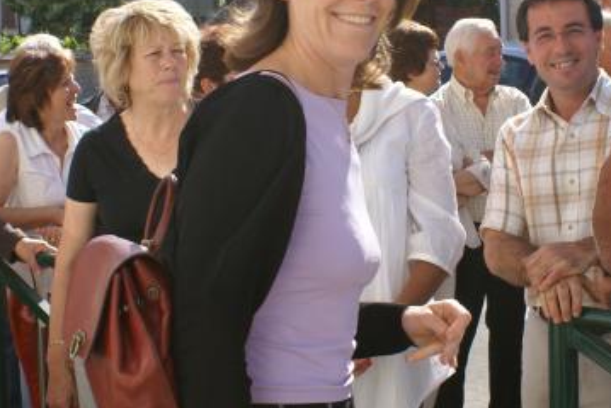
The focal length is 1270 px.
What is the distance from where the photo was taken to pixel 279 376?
207 cm

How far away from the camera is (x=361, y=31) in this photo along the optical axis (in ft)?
7.26

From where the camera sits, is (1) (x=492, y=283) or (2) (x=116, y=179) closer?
(2) (x=116, y=179)

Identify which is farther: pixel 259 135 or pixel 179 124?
pixel 179 124

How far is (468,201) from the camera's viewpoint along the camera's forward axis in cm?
630

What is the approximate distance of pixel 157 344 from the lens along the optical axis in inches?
78.7

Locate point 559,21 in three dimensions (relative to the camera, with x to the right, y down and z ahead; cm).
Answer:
(79, -57, 396)

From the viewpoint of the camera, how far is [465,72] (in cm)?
628

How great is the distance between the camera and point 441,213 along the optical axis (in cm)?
375

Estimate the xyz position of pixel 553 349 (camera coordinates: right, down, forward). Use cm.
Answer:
(62, 36, 320)

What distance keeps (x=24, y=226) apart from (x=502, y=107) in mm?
2437

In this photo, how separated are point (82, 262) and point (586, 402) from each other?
6.97 ft

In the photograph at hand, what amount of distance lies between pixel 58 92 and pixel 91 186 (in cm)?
195

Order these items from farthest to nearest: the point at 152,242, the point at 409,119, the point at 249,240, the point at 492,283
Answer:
the point at 492,283 > the point at 409,119 > the point at 152,242 > the point at 249,240

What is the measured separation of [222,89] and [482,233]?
7.39 feet

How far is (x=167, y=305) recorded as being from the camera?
2.01 meters

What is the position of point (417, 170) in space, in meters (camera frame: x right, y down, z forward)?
(0.33, -0.10, 3.75)

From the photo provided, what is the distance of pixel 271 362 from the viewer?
206 centimetres

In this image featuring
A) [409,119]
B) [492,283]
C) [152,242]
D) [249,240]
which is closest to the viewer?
[249,240]

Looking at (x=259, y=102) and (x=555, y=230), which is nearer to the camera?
(x=259, y=102)

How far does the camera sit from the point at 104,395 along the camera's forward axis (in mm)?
2034

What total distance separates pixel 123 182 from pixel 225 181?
6.22 feet

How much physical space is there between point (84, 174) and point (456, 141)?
9.28 feet
